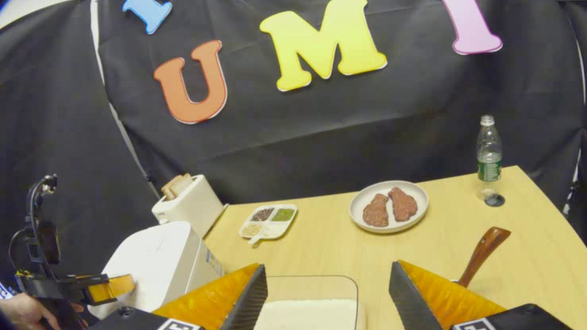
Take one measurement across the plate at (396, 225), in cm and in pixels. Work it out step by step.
Real size ≈ 20.5 cm
Opposite edges: (349, 206), (427, 206)
Apparent size = 427 - 349 = 78 px
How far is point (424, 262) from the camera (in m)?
0.439
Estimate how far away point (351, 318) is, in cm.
34.6
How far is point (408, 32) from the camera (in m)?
0.640
